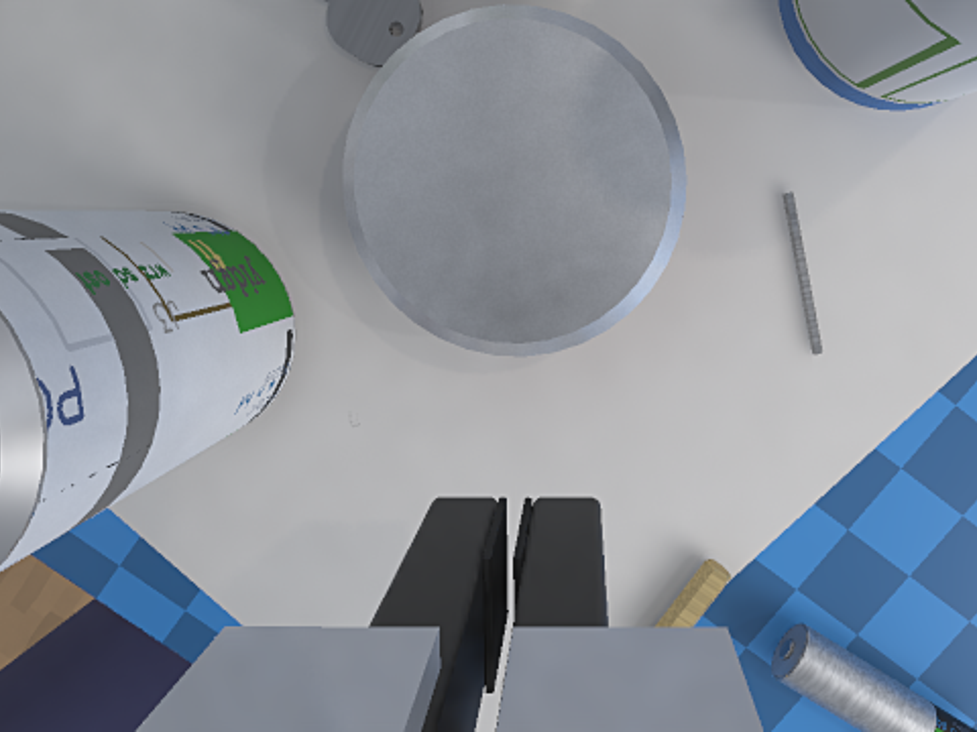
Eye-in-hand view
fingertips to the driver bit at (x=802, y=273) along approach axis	11.6 centimetres
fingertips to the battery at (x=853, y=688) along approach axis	10.0 centimetres
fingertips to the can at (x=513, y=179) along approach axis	8.5 centimetres
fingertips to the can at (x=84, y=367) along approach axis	1.6 centimetres
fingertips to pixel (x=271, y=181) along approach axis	12.1 centimetres
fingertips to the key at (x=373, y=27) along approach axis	11.7 centimetres
